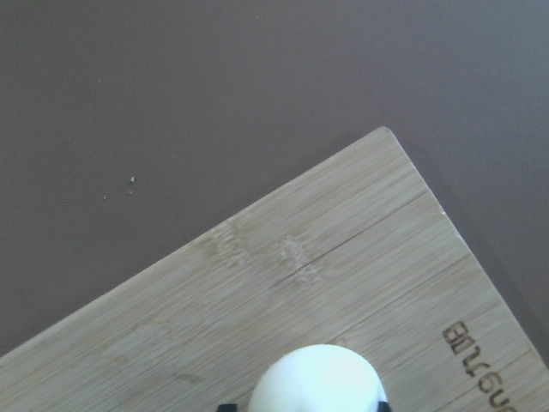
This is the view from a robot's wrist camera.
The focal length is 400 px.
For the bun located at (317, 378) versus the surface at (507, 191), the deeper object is the surface at (507, 191).
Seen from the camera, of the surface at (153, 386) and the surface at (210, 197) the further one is the surface at (210, 197).
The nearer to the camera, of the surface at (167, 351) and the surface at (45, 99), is the surface at (167, 351).
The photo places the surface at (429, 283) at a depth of 164 mm.
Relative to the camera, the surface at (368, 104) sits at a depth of 191 mm.
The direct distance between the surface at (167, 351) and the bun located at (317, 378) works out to 63 mm.
